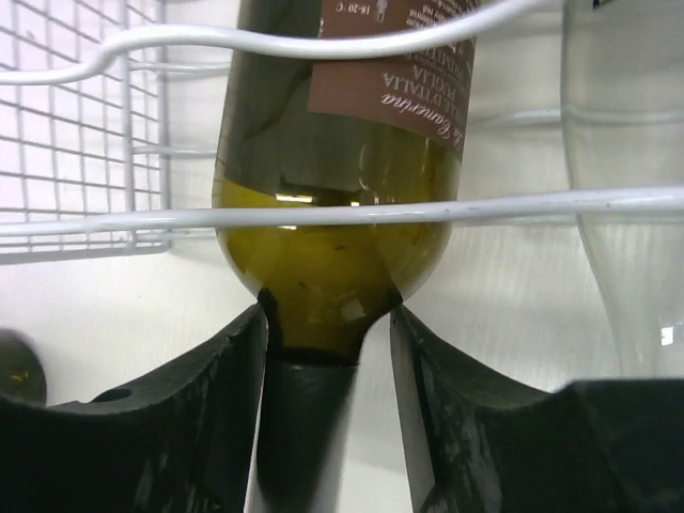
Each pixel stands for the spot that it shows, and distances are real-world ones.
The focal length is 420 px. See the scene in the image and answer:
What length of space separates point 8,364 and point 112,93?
166 mm

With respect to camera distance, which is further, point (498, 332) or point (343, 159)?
point (498, 332)

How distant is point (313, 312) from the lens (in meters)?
0.117

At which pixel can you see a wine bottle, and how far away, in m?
[331,192], 0.107 m

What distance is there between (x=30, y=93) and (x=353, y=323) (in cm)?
25.1

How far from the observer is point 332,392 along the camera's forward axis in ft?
0.393

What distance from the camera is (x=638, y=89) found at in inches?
6.44

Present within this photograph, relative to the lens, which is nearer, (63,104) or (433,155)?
(433,155)

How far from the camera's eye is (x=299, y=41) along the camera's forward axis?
0.102 m

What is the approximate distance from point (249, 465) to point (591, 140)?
6.82 inches

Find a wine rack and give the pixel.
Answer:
(513, 203)

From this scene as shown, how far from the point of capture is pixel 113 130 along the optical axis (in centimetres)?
22.9

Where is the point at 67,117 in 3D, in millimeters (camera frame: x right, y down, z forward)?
(-158, -81, 237)

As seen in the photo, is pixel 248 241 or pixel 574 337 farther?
pixel 574 337

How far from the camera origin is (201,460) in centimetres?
7.9

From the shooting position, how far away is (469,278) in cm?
18.4

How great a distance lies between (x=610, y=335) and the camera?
6.71 inches

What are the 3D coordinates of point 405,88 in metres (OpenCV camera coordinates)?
(0.015, -0.043, 0.106)

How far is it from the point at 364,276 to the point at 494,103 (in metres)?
0.112
